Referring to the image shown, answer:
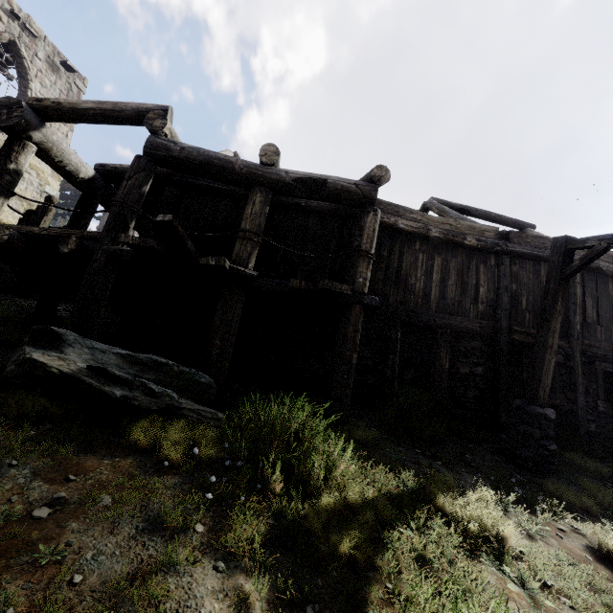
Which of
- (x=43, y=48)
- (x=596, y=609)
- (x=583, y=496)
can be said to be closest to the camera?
(x=596, y=609)

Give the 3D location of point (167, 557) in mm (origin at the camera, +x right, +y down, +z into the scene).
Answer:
(-935, 1687, 2057)

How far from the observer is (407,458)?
16.7ft

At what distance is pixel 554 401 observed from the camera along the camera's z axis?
8.59 metres

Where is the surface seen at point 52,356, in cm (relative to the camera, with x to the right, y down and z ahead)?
(-314, 62, 378)

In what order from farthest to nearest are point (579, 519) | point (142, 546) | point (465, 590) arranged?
point (579, 519) > point (465, 590) > point (142, 546)

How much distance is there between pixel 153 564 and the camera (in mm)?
2037

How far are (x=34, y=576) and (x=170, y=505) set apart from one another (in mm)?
962

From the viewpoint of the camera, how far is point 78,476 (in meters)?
2.66

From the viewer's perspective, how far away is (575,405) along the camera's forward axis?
8.70 metres

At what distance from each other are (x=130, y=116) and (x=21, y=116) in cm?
171

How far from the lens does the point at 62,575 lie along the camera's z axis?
178cm

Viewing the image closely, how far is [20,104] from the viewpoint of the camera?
17.5 ft

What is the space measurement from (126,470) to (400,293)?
7.25 metres

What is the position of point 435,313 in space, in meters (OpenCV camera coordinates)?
(3.56, 0.20, 8.48)

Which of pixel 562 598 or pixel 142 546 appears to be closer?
pixel 142 546

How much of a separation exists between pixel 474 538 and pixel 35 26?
2049 centimetres

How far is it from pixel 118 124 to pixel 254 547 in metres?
7.50

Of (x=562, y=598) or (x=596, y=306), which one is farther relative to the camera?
(x=596, y=306)

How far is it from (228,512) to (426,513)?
229 cm

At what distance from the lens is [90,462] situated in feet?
9.48

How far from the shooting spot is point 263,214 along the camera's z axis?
234 inches

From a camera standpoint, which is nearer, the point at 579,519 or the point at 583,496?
the point at 579,519
